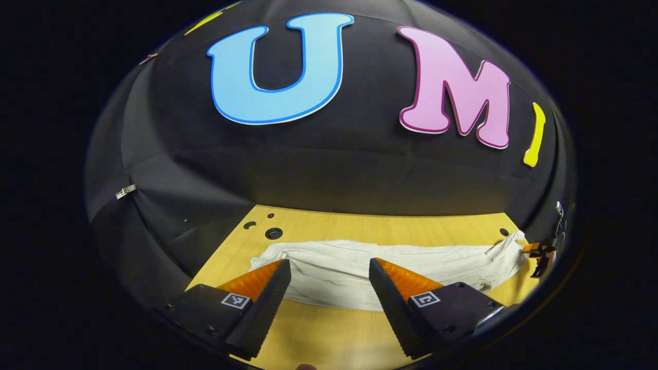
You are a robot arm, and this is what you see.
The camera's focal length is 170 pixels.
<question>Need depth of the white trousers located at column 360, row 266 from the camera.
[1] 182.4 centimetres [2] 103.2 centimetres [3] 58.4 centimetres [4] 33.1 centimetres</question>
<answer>4</answer>
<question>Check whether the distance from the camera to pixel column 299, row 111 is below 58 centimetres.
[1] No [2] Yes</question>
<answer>2</answer>
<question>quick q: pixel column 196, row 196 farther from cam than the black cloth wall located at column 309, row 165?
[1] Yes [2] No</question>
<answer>1</answer>
